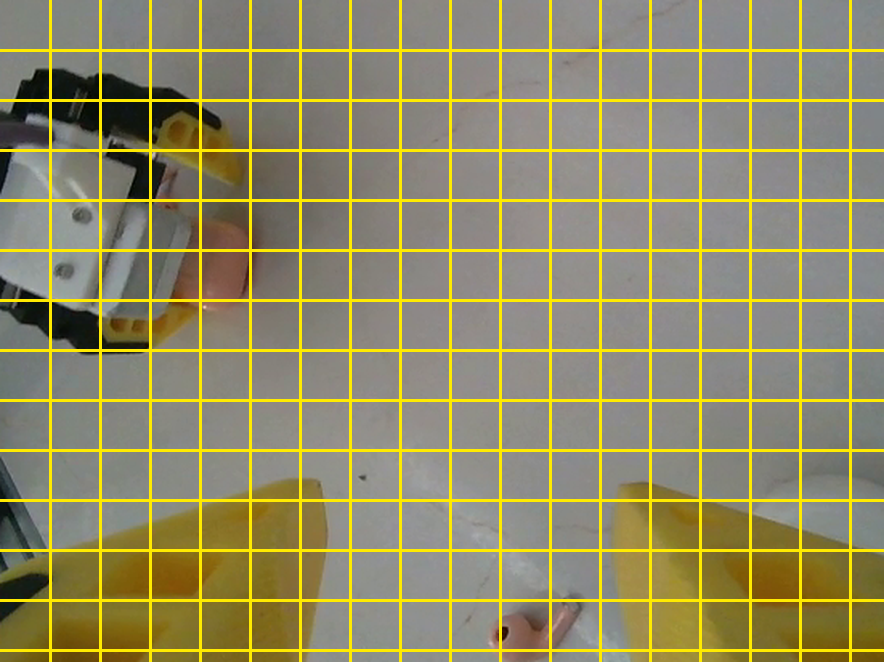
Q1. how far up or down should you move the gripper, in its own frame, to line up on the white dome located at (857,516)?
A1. Down by 2.0 in

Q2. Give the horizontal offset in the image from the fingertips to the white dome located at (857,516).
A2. Right by 3.9 in

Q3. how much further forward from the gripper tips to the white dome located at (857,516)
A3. Around 1.9 in

